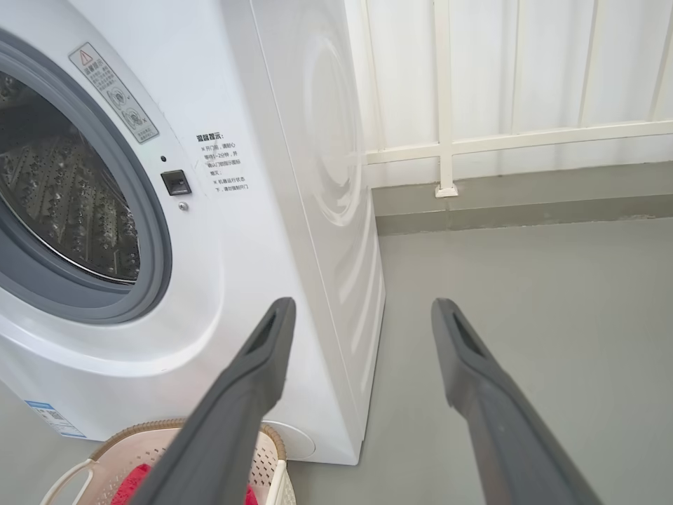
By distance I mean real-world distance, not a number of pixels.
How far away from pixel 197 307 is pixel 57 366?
29.1 cm

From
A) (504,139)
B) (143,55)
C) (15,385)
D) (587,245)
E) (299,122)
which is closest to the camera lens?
(143,55)

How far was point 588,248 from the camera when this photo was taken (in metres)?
0.827

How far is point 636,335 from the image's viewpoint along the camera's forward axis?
59.0cm

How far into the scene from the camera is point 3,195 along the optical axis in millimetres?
489

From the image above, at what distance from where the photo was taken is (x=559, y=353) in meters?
0.599

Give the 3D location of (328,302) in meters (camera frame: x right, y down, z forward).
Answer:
(-0.008, 0.060, 0.405)

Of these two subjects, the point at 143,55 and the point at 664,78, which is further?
the point at 664,78

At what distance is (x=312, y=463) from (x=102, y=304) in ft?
1.269

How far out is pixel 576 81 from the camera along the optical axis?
0.941m

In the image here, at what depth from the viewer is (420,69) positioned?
0.990 metres

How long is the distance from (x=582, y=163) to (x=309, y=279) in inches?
46.46

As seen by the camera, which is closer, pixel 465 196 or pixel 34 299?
pixel 34 299

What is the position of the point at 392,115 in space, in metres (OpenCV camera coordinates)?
(0.181, -0.434, 1.078)

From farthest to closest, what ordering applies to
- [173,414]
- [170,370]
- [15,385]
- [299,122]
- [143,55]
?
[15,385] > [173,414] > [170,370] > [299,122] > [143,55]

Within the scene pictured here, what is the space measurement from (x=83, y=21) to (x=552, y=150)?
1.252m

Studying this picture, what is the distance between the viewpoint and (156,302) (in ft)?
1.402

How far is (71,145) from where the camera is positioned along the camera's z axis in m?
0.637

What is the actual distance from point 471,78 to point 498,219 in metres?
0.430

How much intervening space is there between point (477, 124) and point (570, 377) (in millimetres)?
802

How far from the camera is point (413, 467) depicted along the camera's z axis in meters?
0.499

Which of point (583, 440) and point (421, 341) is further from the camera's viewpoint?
point (421, 341)

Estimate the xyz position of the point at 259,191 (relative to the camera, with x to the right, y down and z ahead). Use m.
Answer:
(-0.063, -0.051, 0.289)
